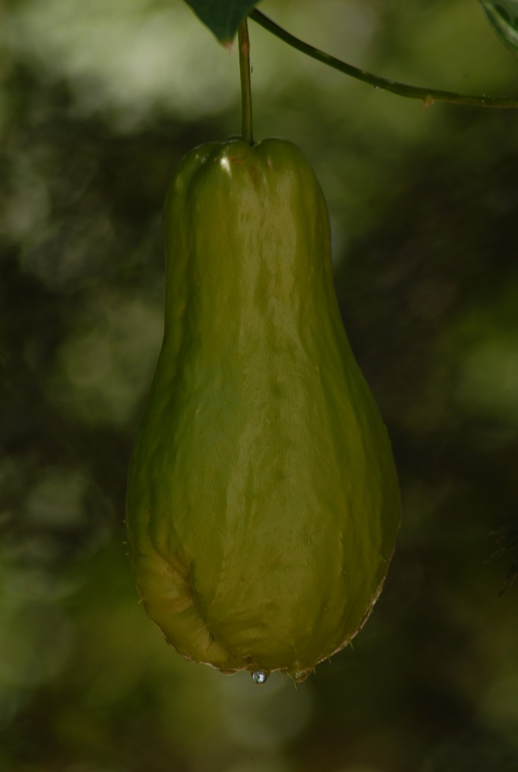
I want to know how far the chayote squash at column 258, row 429 is from the squash stem at column 245, row 81. Use a full sentence. -> The vector from the chayote squash at column 258, row 429 to the squash stem at column 245, row 81 has a length of 10 cm.
Say the depth of the squash stem at column 245, row 81. Use a full sentence. -> In this image, the depth of the squash stem at column 245, row 81 is roughly 37 cm.
distance from camera to the chayote squash at column 258, row 429? Use a full sentence. -> Relative to the camera, the chayote squash at column 258, row 429 sits at a depth of 35 cm.
What distance separates point column 216, row 201 from point column 290, row 647? Use a full sentence. -> The Euclidean distance from point column 216, row 201 to point column 290, row 647 measures 13 cm.
How much is the distance from point column 279, row 629 to point column 513, row 25? Use a full sentence. -> The real-world distance between point column 279, row 629 and point column 513, row 25 is approximately 19 cm.
What's the camera's distance to point column 290, row 647? Use a full sentence. -> In this image, the depth of point column 290, row 647 is roughly 35 cm.
What's the range from the camera to point column 279, row 629? Answer in a sentence. -> The camera's distance to point column 279, row 629 comes out to 34 cm.
